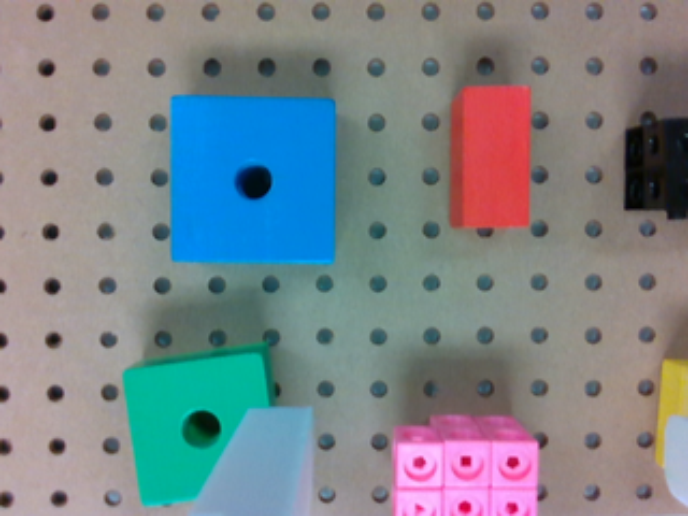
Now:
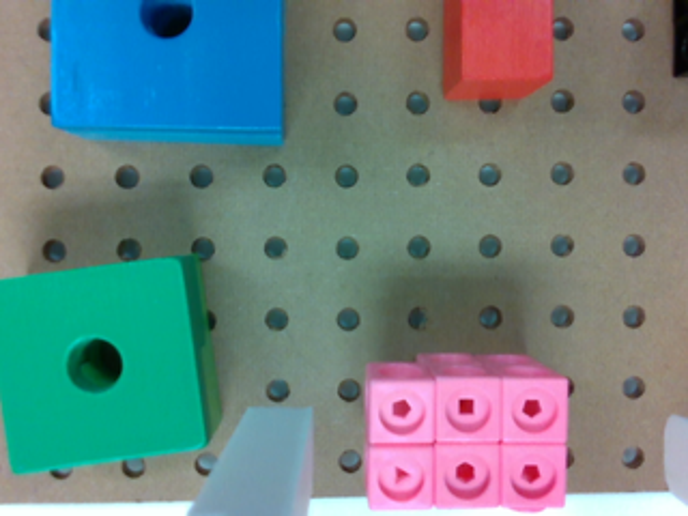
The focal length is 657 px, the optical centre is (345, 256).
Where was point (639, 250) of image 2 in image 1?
[597, 338]
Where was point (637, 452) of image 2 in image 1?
[595, 488]
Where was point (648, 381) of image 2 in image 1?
[603, 436]
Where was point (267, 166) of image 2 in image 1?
[319, 276]
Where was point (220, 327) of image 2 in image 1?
[283, 395]
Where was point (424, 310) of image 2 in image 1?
[435, 383]
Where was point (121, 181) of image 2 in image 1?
[212, 288]
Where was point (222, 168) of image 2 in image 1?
[286, 278]
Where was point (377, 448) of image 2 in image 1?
[402, 491]
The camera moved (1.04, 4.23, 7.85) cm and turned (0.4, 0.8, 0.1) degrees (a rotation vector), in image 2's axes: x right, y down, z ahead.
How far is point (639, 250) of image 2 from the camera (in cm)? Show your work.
Same point in image 1: (597, 338)
Lens distortion: small
Without the rotation = (597, 338) rotated by (-0.4, -0.8, -0.1) degrees = (587, 342)
Disparity in y = 342 - 250 = 92 px
Pixels from centre = 342 - 256 = 86 px
Depth = (focal length * move down - pixels from centre * move ahead) / disparity = (657 * 4.23 - 86 * 7.85) / 92 = (2779.11 - 675.1) / 92 = 2104.01 / 92 = 22.9 cm
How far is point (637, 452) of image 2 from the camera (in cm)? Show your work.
Same point in image 1: (595, 488)
Lens distortion: small
Without the rotation = (595, 488) rotated by (-0.4, -0.8, -0.1) degrees = (586, 492)
Disparity in x = 586 - 637 = -51 px
Pixels from centre = 586 - 345 = 241 px
Depth = (focal length * move right - pixels from centre * move ahead) / disparity = (657 * 1.04 - 241 * 7.85) / (-51) = (683.28 - 1891.85) / (-51) = -1208.57 / (-51) = 23.7 cm
